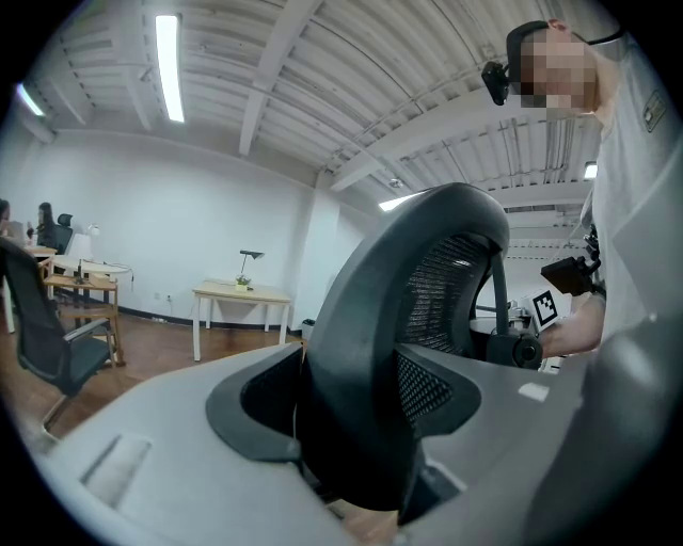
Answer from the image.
Query: So how far away from us is the spot at pixel (x=342, y=170) in this picture? Round it.
Result: ~2.4 metres.
Query: When you look at this picture and think about how far things are from the camera, which would you say is nearer, the spot at pixel (x=451, y=142) or the spot at pixel (x=287, y=185)?
Result: The spot at pixel (x=451, y=142).
Query: Say the depth of the spot at pixel (x=260, y=189). Round it.
Result: ~2.2 metres.
Query: i need the depth for the spot at pixel (x=343, y=162)
Round it.
Result: ~2.4 metres.
Query: please estimate depth for the spot at pixel (x=255, y=233)
Round it.
Result: ~2.3 metres.
